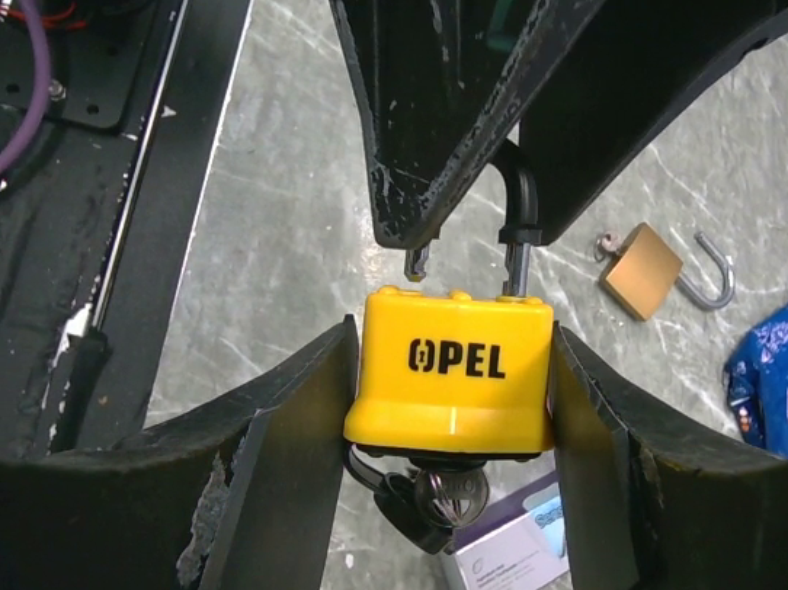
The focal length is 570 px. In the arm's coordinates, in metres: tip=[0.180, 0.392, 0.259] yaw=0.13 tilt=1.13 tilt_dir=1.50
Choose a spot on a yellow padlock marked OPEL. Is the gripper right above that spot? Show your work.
Yellow padlock marked OPEL: at (452, 382)
Where the gripper would land: (451, 341)
Gap right in the picture ≈ -0.006 m
Gap up in the picture ≈ -0.010 m
Picture right, in the arm's axes = (cos(yaw), sin(yaw)) = (cos(0.13), sin(0.13)) = (0.992, 0.130)
Picture up, in the arm's axes = (-sin(yaw), cos(yaw)) = (-0.130, 0.992)
Move = gap right × picture right + gap up × picture up = -0.006 × (0.992, 0.130) + (-0.010) × (-0.130, 0.992) = (-0.005, -0.011) m
Goal = tip + move = (0.180, 0.392) + (-0.005, -0.011) = (0.175, 0.381) m
Distance to move = √((-0.005)² + (-0.011)²) = 0.012 m
Lined up (within 0.02 m)? 0.012 < 0.02, so yes
